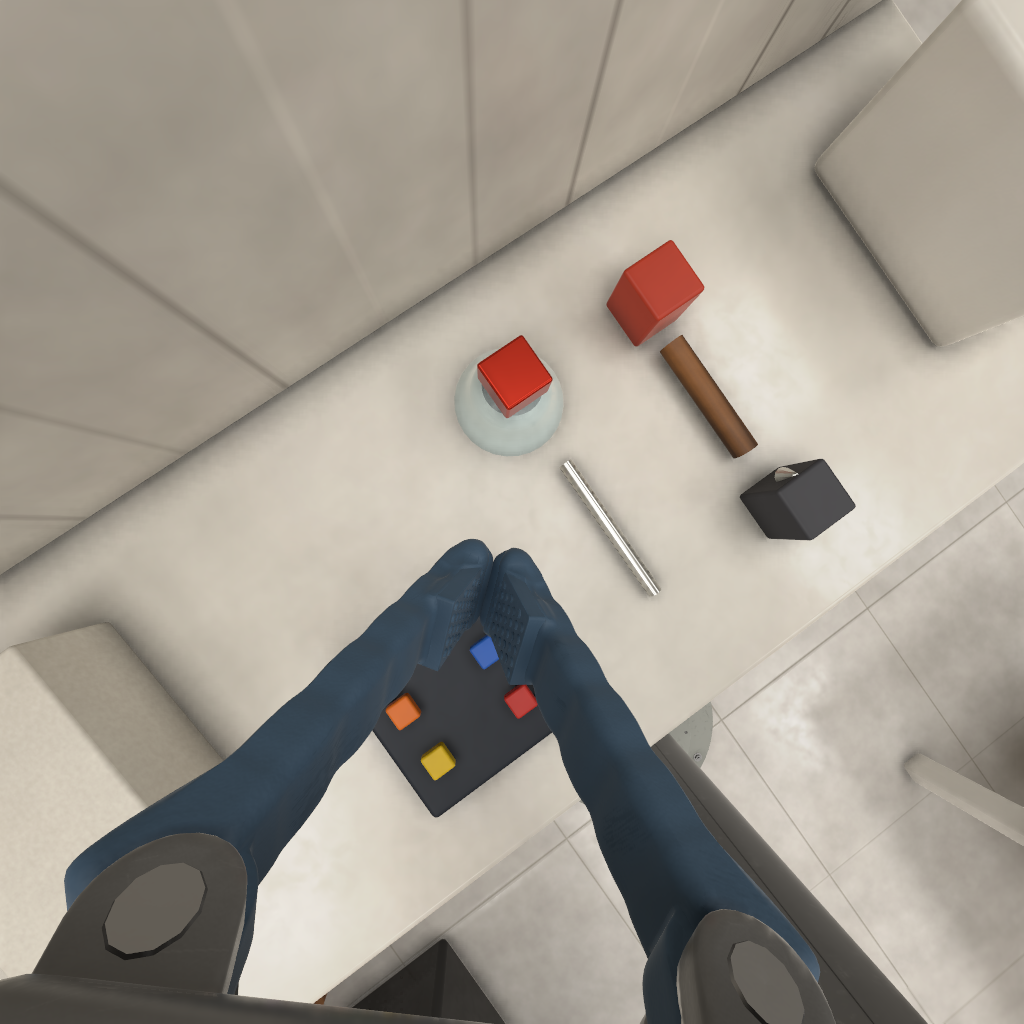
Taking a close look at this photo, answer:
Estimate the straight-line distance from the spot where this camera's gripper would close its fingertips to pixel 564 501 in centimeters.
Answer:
33.4

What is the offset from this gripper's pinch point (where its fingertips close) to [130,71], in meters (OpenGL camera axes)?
(-0.147, 0.207, -0.013)

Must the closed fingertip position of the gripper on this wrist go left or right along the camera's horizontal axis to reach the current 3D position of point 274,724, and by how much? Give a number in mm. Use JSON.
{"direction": "left", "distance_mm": 33}

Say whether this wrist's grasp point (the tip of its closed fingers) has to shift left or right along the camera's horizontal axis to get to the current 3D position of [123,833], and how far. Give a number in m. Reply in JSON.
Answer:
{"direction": "left", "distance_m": 0.042}

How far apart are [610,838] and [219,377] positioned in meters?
0.445

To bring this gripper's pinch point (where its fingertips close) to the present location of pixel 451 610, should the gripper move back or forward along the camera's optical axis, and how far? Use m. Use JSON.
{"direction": "back", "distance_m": 0.043}

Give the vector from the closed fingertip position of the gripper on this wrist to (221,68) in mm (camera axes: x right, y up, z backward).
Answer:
(-121, 225, -31)

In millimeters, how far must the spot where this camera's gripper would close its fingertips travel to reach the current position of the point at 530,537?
323

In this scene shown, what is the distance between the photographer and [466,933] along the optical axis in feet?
4.493

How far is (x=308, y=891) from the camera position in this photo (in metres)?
0.471

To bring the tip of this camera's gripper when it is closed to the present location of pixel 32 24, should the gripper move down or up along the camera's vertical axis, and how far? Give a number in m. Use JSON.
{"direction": "up", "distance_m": 0.198}

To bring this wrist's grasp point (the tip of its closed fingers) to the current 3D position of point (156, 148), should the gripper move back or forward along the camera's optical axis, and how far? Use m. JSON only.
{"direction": "forward", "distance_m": 0.042}

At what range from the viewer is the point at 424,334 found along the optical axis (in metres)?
0.496

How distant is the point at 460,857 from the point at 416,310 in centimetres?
58.5

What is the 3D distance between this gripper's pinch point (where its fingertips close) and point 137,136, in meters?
0.257

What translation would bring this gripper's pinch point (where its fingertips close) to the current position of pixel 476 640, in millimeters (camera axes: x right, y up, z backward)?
(-26, -105, -290)

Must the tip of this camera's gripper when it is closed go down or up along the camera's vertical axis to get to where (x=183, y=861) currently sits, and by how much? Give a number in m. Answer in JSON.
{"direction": "down", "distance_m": 0.018}

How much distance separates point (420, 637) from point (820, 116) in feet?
2.451

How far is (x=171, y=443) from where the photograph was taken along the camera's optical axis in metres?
0.436

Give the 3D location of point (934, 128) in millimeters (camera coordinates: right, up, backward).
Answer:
(383, 348, -415)
